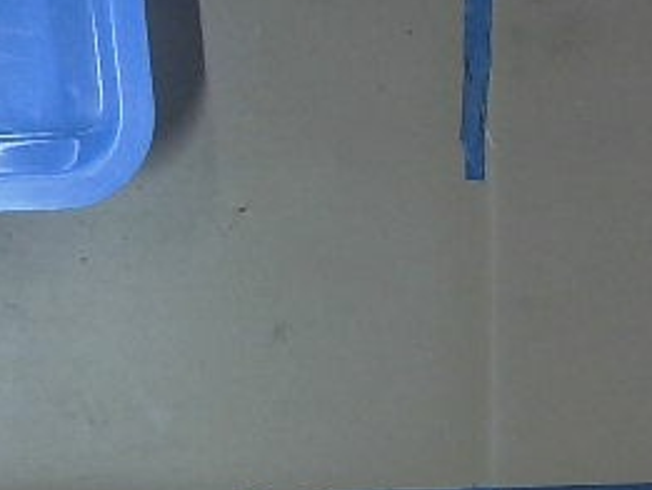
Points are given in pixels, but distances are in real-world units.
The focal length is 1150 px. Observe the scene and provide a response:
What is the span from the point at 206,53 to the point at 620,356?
20.2 centimetres

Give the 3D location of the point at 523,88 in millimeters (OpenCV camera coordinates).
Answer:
(74, -59, 438)

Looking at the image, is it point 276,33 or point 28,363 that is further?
point 28,363

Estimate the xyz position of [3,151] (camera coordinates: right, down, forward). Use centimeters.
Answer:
(-12.4, -3.6, 45.4)

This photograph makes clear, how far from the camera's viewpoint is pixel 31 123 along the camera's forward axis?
17.91 inches

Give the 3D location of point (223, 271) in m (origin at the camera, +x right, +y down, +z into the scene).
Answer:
(-0.041, 0.011, 0.463)

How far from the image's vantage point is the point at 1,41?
0.45 metres

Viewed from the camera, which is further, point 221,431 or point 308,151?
point 221,431

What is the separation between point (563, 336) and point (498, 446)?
0.06 m

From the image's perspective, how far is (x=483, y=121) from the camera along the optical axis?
44.2cm

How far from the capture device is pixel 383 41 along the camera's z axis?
437 millimetres

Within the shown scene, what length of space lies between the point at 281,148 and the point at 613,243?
13.5 centimetres

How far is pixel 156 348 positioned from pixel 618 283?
18.8 centimetres

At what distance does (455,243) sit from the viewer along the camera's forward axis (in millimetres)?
454

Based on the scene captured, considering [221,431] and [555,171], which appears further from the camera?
[221,431]

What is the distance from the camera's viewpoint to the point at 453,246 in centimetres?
45.5

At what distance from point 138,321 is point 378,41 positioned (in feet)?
0.48

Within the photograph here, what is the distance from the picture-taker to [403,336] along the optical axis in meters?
0.47

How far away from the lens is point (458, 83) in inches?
17.28

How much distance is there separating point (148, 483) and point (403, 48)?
0.21m

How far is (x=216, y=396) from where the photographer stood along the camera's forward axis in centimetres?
47.7
